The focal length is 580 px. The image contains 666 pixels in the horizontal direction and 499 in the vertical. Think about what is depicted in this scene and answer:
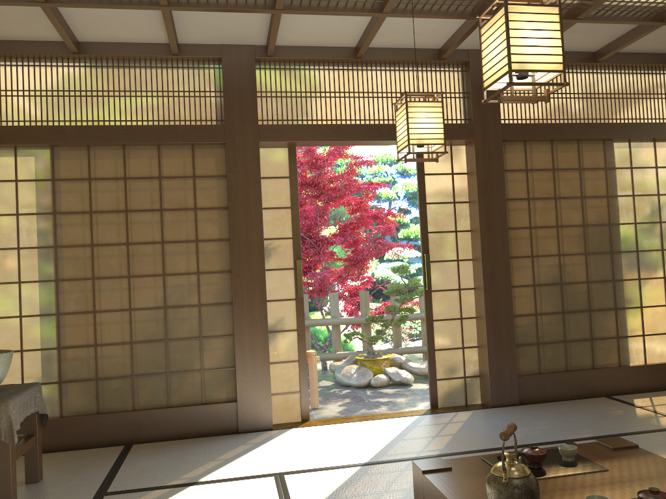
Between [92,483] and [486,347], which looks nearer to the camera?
[92,483]

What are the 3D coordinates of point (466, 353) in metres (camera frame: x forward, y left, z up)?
(4.93, -1.14, -0.89)

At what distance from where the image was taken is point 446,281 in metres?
4.93

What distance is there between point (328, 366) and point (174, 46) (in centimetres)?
540

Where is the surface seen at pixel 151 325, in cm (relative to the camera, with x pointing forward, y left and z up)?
(438, 137, -58)

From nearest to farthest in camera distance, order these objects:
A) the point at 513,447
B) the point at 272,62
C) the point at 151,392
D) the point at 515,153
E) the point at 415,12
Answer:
the point at 513,447 < the point at 415,12 < the point at 151,392 < the point at 272,62 < the point at 515,153

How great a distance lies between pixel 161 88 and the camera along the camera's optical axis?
4471 millimetres

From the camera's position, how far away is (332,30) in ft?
14.2

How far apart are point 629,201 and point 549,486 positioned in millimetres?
3767

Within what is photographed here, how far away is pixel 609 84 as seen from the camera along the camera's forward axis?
5179 mm

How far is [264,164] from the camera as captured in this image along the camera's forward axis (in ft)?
15.4

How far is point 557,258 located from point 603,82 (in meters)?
1.66

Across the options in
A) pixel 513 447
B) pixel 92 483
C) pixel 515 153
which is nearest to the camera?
pixel 92 483

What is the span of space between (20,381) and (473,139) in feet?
13.1

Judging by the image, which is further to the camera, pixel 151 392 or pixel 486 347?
pixel 486 347

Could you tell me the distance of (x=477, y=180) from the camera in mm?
4806

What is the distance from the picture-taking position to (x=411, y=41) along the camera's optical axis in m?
4.63

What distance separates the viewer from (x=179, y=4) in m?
3.64

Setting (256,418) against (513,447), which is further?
(256,418)

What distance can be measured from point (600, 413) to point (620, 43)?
118 inches

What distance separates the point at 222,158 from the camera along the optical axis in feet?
14.9

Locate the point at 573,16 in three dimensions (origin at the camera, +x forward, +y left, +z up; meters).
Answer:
(4.14, -1.73, 1.67)

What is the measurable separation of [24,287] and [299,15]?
280 cm
